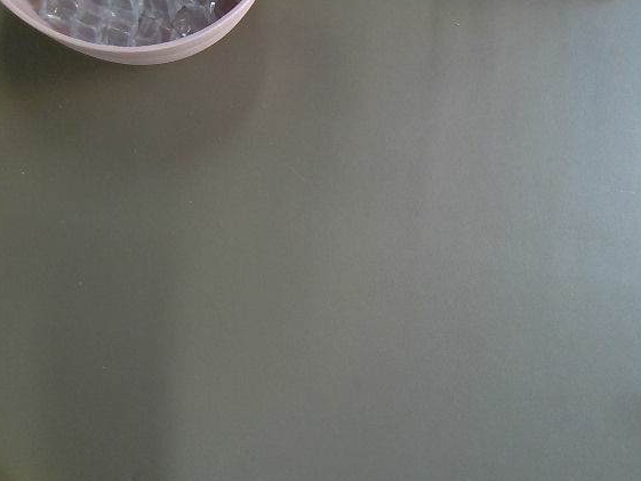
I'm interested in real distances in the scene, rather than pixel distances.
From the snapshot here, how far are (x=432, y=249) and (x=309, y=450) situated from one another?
7.15 inches

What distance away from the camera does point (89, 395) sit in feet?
1.258

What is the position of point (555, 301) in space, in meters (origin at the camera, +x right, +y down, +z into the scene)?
(0.191, 0.049, 0.437)

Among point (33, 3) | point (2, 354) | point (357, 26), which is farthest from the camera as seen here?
point (357, 26)

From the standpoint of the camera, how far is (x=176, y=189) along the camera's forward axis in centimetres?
40.0

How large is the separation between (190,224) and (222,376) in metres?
0.117

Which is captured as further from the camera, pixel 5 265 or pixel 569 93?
pixel 569 93

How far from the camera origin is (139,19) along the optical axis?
35.1 cm

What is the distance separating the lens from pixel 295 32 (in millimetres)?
420

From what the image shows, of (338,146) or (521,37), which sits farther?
(521,37)

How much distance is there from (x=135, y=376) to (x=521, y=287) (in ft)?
1.013

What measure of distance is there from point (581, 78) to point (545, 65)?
33 millimetres

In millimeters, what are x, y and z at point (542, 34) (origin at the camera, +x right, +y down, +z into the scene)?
(188, -175, 450)

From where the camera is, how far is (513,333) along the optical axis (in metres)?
0.430

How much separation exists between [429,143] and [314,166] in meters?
0.096

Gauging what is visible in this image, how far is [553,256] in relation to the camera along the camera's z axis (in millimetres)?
439

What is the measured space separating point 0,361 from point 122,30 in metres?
0.251

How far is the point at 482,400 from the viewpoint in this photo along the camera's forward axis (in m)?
0.423

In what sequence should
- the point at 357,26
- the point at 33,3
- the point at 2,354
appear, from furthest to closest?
1. the point at 357,26
2. the point at 2,354
3. the point at 33,3

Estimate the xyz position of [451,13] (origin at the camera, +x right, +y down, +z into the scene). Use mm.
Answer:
(110, -190, 439)

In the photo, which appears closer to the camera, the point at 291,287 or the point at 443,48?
the point at 291,287

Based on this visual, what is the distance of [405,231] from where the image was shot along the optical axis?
1.388 ft

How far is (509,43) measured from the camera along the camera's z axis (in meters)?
0.445
